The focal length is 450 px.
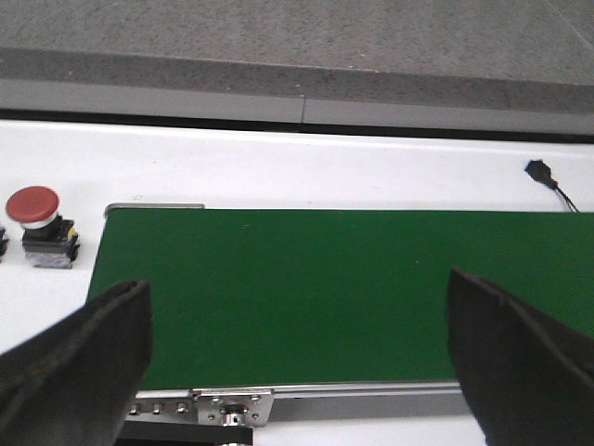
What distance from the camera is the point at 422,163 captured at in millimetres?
559

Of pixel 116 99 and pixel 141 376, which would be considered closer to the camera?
pixel 141 376

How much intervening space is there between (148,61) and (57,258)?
0.727 ft

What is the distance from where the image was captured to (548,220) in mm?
417

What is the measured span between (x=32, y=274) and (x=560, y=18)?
734mm

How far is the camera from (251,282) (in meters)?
0.342

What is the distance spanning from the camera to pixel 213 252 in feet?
1.171

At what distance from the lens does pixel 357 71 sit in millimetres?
506

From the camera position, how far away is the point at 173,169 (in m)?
0.505

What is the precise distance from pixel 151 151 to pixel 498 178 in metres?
0.412

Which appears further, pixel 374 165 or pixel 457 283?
pixel 374 165

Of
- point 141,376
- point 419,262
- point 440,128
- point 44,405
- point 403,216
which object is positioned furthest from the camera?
point 440,128

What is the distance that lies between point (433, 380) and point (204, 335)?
0.516 ft

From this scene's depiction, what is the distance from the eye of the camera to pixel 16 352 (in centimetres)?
7.3

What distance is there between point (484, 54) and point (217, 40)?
0.321 meters

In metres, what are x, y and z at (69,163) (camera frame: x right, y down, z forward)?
(-0.247, -0.042, 0.496)

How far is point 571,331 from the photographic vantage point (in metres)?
0.081

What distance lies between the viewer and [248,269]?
1.146 ft

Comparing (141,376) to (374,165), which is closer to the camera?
(141,376)

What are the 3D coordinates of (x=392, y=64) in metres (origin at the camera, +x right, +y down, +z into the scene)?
(0.108, -0.157, 0.521)

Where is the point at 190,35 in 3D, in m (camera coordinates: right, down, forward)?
(-0.120, -0.187, 0.515)

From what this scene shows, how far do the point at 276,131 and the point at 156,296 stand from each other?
300 mm

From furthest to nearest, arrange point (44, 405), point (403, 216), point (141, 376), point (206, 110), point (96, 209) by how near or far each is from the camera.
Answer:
point (206, 110), point (96, 209), point (403, 216), point (141, 376), point (44, 405)
